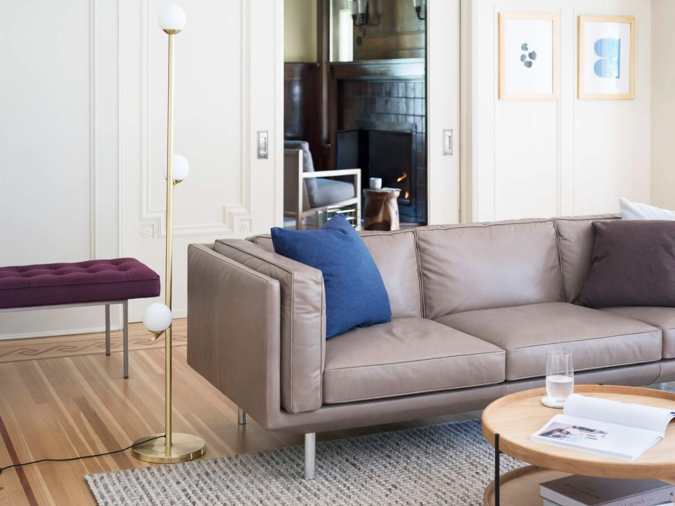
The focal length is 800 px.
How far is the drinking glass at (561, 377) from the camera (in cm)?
222.5
